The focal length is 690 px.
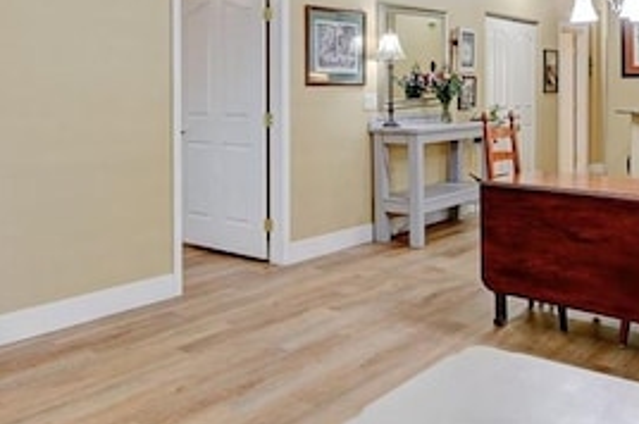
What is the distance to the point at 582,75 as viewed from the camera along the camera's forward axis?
29.6 feet

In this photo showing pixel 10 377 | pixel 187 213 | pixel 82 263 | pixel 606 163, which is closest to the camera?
pixel 10 377

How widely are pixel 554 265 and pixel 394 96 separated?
2696 millimetres

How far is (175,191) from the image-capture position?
412 centimetres

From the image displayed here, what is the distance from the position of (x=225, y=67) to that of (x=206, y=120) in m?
0.44

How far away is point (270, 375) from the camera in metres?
3.13

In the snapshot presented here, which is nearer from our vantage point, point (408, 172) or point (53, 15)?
point (53, 15)

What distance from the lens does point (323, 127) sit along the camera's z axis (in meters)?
5.12

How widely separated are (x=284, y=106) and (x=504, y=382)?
10.5ft

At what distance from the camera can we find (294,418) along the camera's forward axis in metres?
2.76

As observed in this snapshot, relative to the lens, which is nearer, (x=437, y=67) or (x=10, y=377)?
(x=10, y=377)

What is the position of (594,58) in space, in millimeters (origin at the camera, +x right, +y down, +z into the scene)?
(3511, -2014, 8984)

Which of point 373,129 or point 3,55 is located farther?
point 373,129

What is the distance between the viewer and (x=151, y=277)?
4.03 metres

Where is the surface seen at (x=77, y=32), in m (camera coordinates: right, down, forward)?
(-1.27, -0.95, 3.45)

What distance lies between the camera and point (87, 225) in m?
3.65

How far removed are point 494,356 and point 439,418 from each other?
1.39 ft

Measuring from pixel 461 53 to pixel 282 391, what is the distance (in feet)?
14.9

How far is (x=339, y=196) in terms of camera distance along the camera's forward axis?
537cm

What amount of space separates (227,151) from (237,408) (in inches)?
100

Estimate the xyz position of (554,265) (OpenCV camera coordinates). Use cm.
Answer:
(112, 23, 351)

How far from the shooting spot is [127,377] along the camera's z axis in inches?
121

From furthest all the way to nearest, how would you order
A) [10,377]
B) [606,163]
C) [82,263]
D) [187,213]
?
[606,163]
[187,213]
[82,263]
[10,377]
